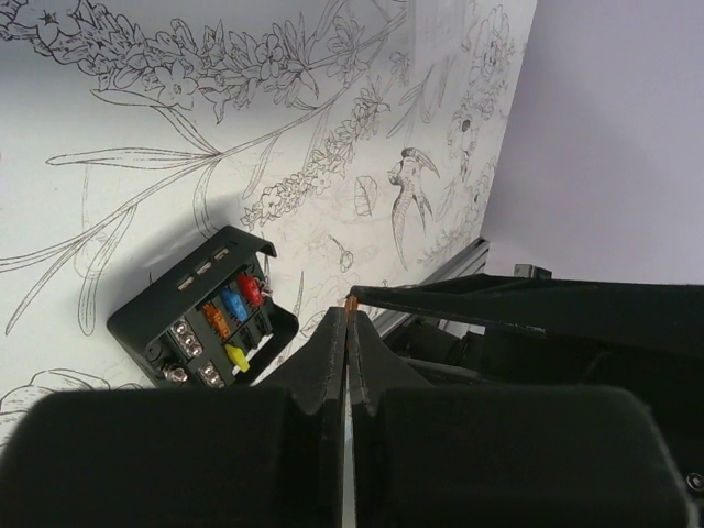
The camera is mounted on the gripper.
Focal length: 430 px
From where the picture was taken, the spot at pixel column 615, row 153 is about 61.6 cm away.
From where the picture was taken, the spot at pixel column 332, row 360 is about 9.6 cm away.
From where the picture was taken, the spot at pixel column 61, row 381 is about 20.0 cm away.
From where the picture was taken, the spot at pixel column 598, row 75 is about 58.8 cm away.
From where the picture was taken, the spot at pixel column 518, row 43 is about 55.8 cm away.
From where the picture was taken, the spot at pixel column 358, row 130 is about 32.9 cm away.
